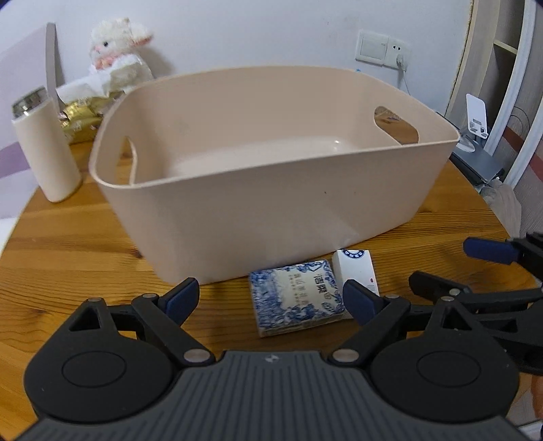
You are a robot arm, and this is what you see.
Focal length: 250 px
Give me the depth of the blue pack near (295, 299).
Looks like 17.3 centimetres.

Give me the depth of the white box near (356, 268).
Looks like 20.0 centimetres.

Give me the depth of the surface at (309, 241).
Looks like 18.4 centimetres.

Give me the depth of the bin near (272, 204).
Looks like 13.6 centimetres.

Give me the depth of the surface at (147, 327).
Looks like 7.3 centimetres.

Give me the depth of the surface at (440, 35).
Looks like 47.1 centimetres.

